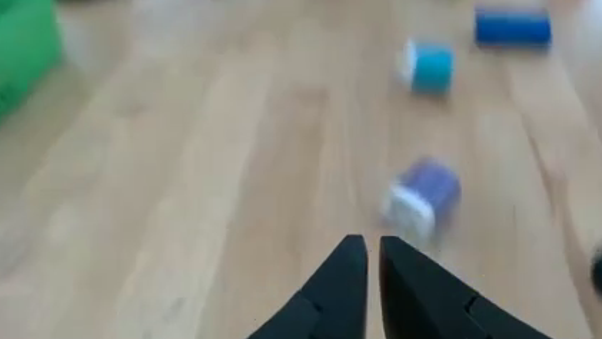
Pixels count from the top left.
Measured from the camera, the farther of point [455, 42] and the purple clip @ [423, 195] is point [455, 42].
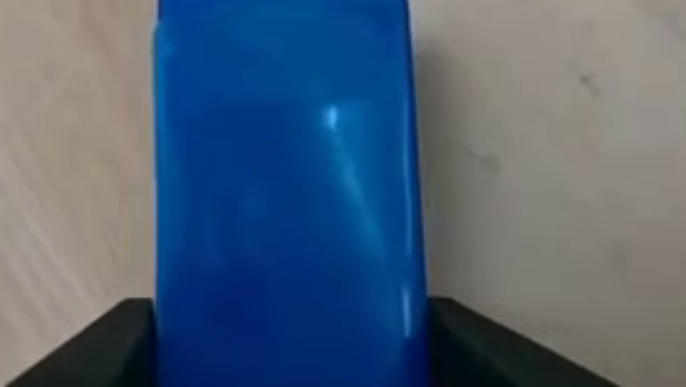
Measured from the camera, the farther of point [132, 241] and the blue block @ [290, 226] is point [132, 241].
